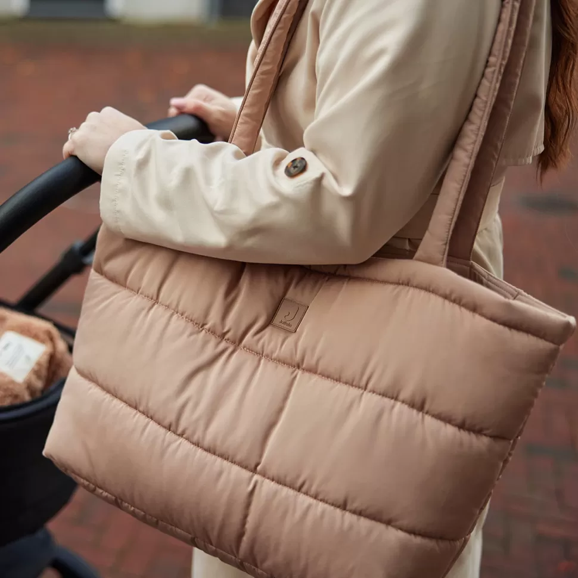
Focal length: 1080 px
**Question:** What is the depth value of the surface at (x=182, y=417)? Measure in centimetres.
**Answer:** Approx. 101.5 centimetres.

**Question:** distance from camera to the leather logo label? Measure in centimetres.
**Answer:** Approx. 101.0 centimetres.

**Question:** From this vantage point, how far off is the surface at (x=260, y=218)? Measure in centimetres.
**Answer:** Approx. 95.4 centimetres.

**Question:** What's the range from the camera to the surface at (x=101, y=316)? Measure in centimetres.
**Answer:** Approx. 106.6 centimetres.

**Question:** Compute the depth of the surface at (x=275, y=176) in camera coordinates. Measure in centimetres.
**Answer:** Approx. 95.3 centimetres.

